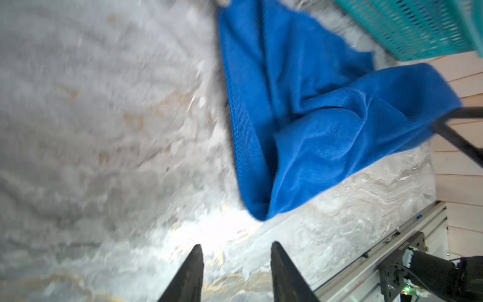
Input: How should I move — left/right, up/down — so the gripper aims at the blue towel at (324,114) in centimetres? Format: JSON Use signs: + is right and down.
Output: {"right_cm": 10.1, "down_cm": -4.1}
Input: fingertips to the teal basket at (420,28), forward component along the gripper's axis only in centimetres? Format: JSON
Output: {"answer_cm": 27.5}
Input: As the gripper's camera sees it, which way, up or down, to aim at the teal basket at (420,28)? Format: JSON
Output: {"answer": "up"}
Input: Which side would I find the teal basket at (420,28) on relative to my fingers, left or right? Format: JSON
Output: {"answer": "right"}
